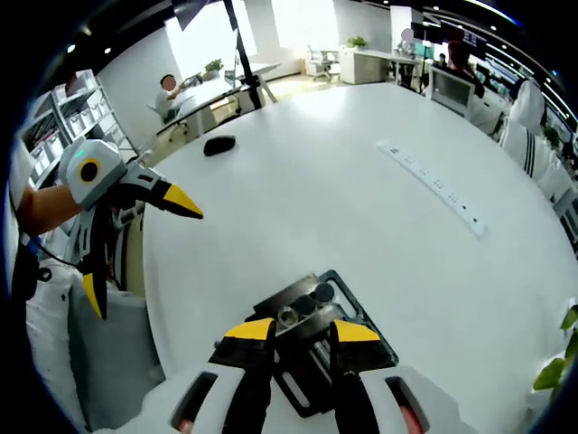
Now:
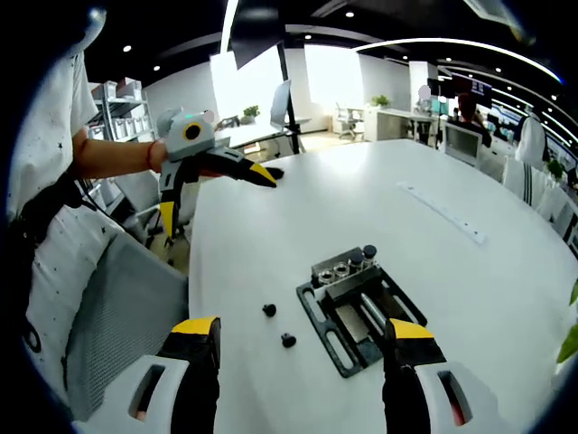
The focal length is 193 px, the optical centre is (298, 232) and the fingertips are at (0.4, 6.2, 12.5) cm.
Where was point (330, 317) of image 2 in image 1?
[285, 361]
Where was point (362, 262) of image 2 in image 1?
[317, 305]
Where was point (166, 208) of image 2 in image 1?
[87, 282]
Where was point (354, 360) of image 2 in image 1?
[311, 402]
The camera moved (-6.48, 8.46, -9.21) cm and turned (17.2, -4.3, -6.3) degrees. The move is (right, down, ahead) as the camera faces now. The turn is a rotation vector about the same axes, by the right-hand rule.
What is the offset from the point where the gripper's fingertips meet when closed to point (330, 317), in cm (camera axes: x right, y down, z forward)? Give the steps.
Match in image 1: (285, 361)
Lens distortion: too large to triangulate
Depth by eye ≈ 23.6 cm
Right of the camera ≈ 4.2 cm
Down from the camera ≈ 11.4 cm
From the fingertips = (right, down, depth) − fingertips = (4.2, 11.4, 23.6) − (0.4, 6.2, 12.5) = (3.8, 5.2, 11.1) cm
Is that point where the fingertips would close? no
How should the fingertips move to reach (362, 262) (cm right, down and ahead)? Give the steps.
Match in image 1: (317, 305)
Lens distortion: small
Without the rotation = (317, 305) rotated by (-17.2, 4.3, 6.3) degrees = (323, 387)
Shift in y = 387 − 262 = 125 px
Pixels from centre = 387 − 232 = 155 px
Depth = (focal length × move down − pixels from centre × move ahead) ÷ shift = (193 × 8.46 − 155 × (-9.21)) ÷ 125 = (1632.78 − (-1427.55)) ÷ 125 = 3060.33 ÷ 125 = 24.5 cm
Right of the camera ≈ 8.6 cm
Down from the camera ≈ 4.1 cm
From the fingertips = (right, down, depth) − fingertips = (8.6, 4.1, 24.5) − (0.4, 6.2, 12.5) = (8.2, -2.1, 12.0) cm
Is that point where the fingertips would close? no
